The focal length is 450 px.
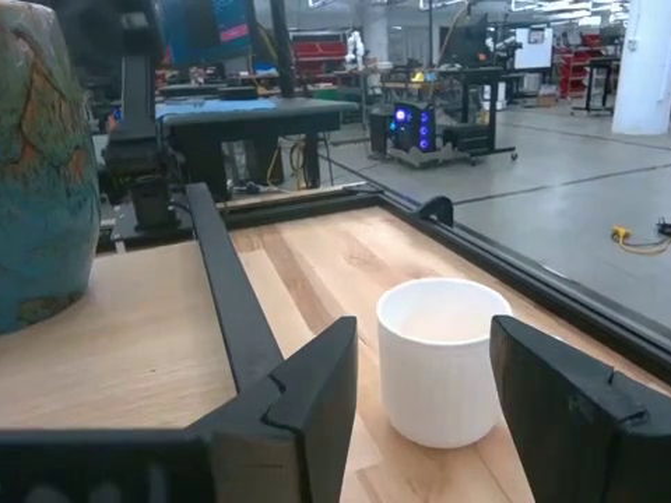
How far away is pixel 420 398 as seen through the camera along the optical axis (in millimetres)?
284

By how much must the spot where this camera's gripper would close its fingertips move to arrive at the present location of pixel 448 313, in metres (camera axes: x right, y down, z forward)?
(0.061, 0.026, 0.216)

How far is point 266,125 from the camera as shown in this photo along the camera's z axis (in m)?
1.268

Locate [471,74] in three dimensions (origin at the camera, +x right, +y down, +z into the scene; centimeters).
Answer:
(142.7, -184.7, 460.4)

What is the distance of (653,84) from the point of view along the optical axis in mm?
4664

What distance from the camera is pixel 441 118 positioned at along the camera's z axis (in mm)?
4867

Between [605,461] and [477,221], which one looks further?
[477,221]

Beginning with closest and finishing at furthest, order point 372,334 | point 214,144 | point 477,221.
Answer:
1. point 372,334
2. point 214,144
3. point 477,221

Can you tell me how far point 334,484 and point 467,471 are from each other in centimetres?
23.9

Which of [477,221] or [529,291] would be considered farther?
[477,221]

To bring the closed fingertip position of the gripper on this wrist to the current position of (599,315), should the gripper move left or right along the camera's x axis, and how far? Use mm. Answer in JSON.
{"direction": "right", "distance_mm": 228}

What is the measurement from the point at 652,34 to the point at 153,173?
5757 mm

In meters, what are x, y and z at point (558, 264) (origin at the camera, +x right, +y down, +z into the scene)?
(1.312, 0.078, 2.541)

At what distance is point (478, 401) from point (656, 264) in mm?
2795

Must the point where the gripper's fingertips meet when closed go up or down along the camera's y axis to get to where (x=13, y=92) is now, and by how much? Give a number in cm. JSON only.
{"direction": "up", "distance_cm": 7.2}

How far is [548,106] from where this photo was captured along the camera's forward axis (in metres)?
6.190

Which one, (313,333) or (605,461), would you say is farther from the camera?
(313,333)

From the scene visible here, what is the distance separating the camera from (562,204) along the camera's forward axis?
11.229ft

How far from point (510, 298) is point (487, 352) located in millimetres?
237

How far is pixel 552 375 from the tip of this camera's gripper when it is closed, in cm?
3.9

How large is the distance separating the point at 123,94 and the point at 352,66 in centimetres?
491.1

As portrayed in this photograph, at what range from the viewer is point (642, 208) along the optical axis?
10.549ft

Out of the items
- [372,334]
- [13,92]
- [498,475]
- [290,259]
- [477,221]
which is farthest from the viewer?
[477,221]

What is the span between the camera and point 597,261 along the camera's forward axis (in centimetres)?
253.6

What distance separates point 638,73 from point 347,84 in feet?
10.762

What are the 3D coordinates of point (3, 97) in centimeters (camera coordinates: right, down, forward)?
(-11.0, -5.1, 16.1)

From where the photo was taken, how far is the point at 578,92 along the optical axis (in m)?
5.900
